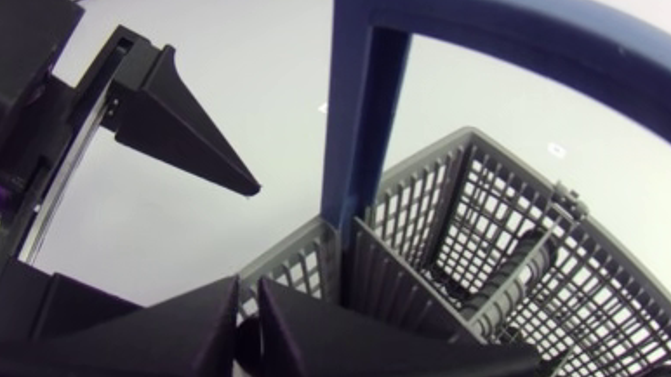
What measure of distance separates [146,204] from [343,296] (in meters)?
0.202

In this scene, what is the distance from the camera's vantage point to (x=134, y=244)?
0.893 ft

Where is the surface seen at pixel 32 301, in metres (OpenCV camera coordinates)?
(-0.093, 0.037, 0.093)

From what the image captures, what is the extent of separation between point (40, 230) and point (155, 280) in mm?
151

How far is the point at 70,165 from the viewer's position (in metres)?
0.128

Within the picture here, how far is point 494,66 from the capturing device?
0.448 m

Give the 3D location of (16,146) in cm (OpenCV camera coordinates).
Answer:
(-10.1, -1.4, 9.6)

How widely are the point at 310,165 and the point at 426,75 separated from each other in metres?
0.191

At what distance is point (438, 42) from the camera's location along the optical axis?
48.2cm

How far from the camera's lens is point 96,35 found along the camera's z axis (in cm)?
53.8

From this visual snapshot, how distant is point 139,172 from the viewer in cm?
32.3

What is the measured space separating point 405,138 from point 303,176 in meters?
0.103

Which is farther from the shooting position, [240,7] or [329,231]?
[240,7]

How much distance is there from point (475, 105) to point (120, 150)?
36.4cm

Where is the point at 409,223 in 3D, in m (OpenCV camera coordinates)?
(0.040, 0.018, 0.210)

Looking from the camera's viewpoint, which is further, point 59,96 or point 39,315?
point 59,96

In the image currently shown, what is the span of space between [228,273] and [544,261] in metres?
0.198

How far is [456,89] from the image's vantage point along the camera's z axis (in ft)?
1.350

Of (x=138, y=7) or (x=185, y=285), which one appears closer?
(x=185, y=285)

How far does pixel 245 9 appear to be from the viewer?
556 mm

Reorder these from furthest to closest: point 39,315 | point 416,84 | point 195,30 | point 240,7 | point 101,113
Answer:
point 240,7 → point 195,30 → point 416,84 → point 101,113 → point 39,315

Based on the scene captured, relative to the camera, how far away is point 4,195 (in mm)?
100

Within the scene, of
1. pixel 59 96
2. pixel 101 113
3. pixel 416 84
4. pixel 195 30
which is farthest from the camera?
pixel 195 30
